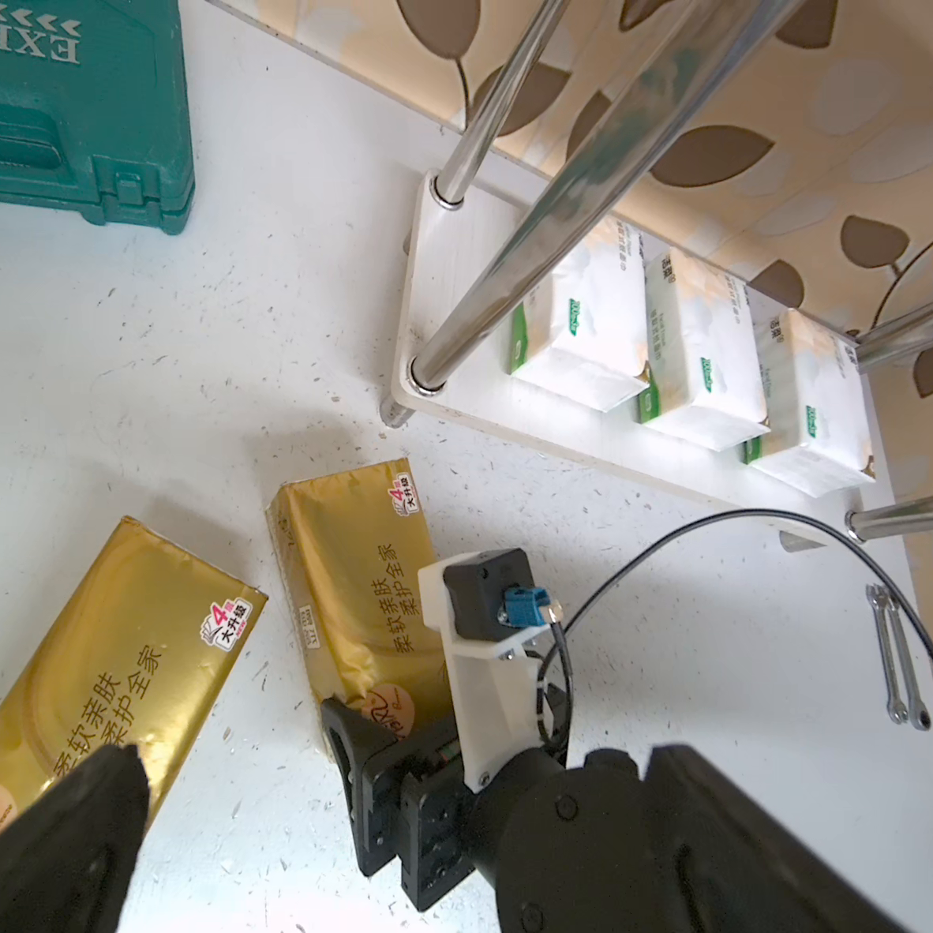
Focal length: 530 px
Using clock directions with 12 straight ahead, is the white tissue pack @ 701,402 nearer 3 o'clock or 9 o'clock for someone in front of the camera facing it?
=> 9 o'clock
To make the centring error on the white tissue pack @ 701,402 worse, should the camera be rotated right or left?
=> left
